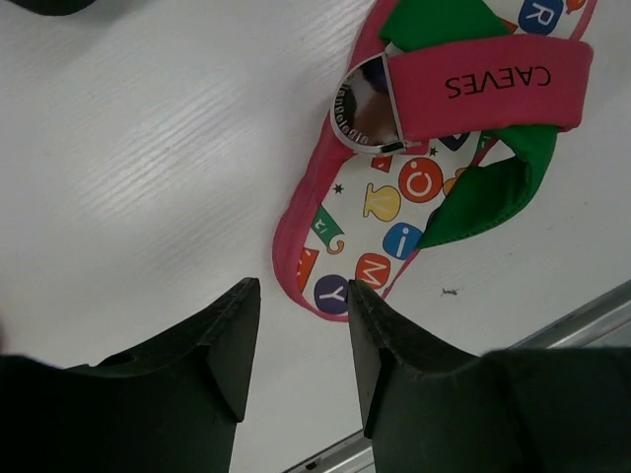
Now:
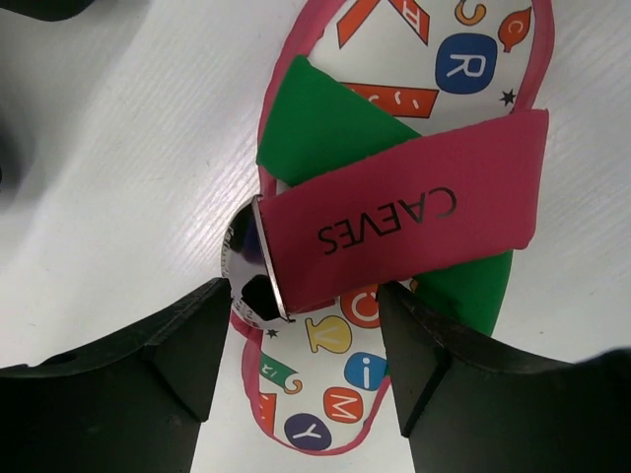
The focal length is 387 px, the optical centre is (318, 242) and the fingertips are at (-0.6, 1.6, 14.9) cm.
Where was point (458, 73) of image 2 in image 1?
[534, 18]
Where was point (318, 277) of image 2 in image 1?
[436, 116]
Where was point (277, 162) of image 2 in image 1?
[403, 33]
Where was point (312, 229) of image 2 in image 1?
[441, 78]
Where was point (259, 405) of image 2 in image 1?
[299, 260]
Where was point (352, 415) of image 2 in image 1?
[377, 281]
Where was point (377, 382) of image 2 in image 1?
[407, 253]
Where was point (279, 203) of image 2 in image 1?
[408, 58]
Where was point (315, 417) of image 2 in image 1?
[344, 280]
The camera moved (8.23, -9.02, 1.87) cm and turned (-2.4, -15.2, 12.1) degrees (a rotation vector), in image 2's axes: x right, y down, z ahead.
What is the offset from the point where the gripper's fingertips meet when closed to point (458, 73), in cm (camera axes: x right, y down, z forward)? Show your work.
In image 1: (534, 18)
Lens distortion: small
Without the rotation = (534, 18) rotated by (2.4, 15.2, -12.1) degrees = (633, -115)
Parallax in y = -115 - 73 = -188 px
Pixels from centre = -115 - 242 = -357 px
Depth = (focal length × move down - pixels from centre × move ahead) / parallax = (387 × (-9.02) - (-357) × 1.87) / (-188) = (-3490.74 - (-667.59)) / (-188) = -2823.15 / (-188) = 15.0 cm
Right of the camera = (x - centre x) × depth / focal length = (458 - 318) × 15.0 / 387 = 5.4 cm
Down from the camera = (y - centre y) × depth / focal length = (73 - 242) × 15.0 / 387 = -6.6 cm
Offset = (right, down, depth) - fingertips = (5.4, -6.6, 15.0) - (-0.6, 1.6, 14.9) = (6.0, -8.2, 0.1) cm
Between the fingers? no
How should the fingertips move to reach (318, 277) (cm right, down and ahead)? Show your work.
In image 1: (436, 116)
Lens distortion: small
Without the rotation = (436, 116) rotated by (2.4, 15.2, -12.1) degrees = (527, 45)
Parallax in y = 45 - 277 = -232 px
Pixels from centre = 45 - 242 = -197 px
Depth = (focal length × move down - pixels from centre × move ahead) / parallax = (387 × (-9.02) - (-197) × 1.87) / (-232) = (-3490.74 - (-368.39)) / (-232) = -3122.35 / (-232) = 13.5 cm
Right of the camera = (x - centre x) × depth / focal length = (318 - 318) × 13.5 / 387 = 0.0 cm
Down from the camera = (y - centre y) × depth / focal length = (277 - 242) × 13.5 / 387 = 1.2 cm
Offset = (right, down, depth) - fingertips = (0.0, 1.2, 13.5) - (-0.6, 1.6, 14.9) = (0.6, -0.4, -1.4) cm
Between the fingers? maybe
